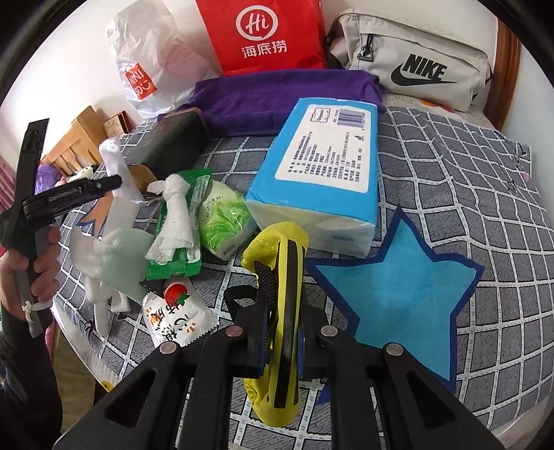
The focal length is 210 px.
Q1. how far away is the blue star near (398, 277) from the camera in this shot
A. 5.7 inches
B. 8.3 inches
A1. A. 5.7 inches

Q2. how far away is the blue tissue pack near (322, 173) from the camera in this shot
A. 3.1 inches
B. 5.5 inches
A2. B. 5.5 inches

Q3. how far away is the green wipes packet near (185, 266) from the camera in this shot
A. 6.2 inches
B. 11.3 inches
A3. A. 6.2 inches

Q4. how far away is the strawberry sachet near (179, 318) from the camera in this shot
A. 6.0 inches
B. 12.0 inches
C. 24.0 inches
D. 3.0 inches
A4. A. 6.0 inches

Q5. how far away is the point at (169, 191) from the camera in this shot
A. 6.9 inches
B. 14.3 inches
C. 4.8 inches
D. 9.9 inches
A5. A. 6.9 inches

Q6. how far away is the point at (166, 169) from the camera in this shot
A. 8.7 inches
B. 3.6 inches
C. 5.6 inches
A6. A. 8.7 inches

